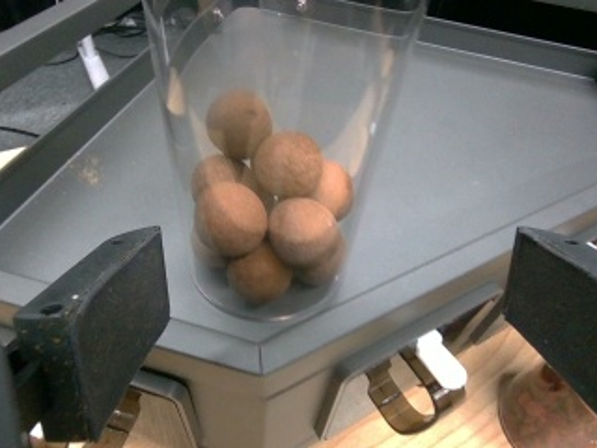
Q1. How much farther into the scene does point (372, 266) lie than point (60, 394)?
A1. The additional distance from the camera to point (372, 266), beyond point (60, 394), is 15.8 centimetres.

Q2. Estimate how far from the lens point (411, 254) is.
A2. Point (411, 254) has a depth from the camera of 22.9 centimetres.

Q3. Which is nearer to us in this shot, point (553, 264) or point (51, 327)?
A3. Of point (51, 327) and point (553, 264), the one nearer the lens is point (51, 327).

Q4. how far between point (586, 295) and point (411, 254)
A4. In the real scene, point (586, 295) and point (411, 254) are separated by 15.4 centimetres, point to point.

